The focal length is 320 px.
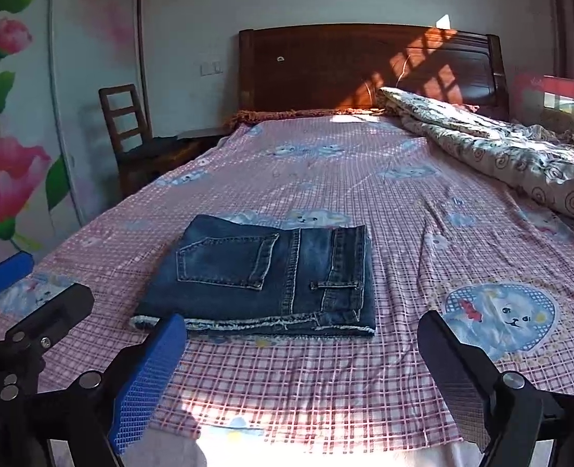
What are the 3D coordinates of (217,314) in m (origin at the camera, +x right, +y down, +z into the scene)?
(-0.074, 0.085, 0.327)

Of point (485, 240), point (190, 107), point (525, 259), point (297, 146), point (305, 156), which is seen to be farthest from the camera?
point (190, 107)

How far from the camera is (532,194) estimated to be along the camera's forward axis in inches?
22.56

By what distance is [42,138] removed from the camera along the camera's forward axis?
3.949 feet

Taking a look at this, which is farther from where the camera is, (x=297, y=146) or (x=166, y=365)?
(x=297, y=146)

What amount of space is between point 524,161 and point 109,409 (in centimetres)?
87.3

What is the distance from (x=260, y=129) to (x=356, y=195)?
860 millimetres

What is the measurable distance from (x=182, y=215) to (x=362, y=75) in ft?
5.231

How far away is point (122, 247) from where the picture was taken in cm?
53.7

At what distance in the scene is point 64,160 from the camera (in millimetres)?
1374

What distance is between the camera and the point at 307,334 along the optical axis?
32.3cm

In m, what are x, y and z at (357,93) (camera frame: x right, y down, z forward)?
(0.425, -0.852, 1.797)

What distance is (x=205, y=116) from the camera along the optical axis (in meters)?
2.077

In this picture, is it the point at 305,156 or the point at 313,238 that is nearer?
the point at 313,238

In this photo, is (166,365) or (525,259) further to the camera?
(525,259)

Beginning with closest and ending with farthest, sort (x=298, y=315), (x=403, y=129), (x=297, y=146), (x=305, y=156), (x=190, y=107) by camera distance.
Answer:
(x=298, y=315), (x=305, y=156), (x=297, y=146), (x=403, y=129), (x=190, y=107)

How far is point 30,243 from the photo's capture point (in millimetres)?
1173

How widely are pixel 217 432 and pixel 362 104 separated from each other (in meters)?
1.912

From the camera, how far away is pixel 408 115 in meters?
1.340

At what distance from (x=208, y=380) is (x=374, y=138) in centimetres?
109.7

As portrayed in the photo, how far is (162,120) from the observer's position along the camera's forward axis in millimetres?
2129

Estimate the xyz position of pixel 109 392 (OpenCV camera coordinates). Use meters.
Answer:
(-0.048, 0.042, 0.069)

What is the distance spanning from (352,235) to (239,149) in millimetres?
876
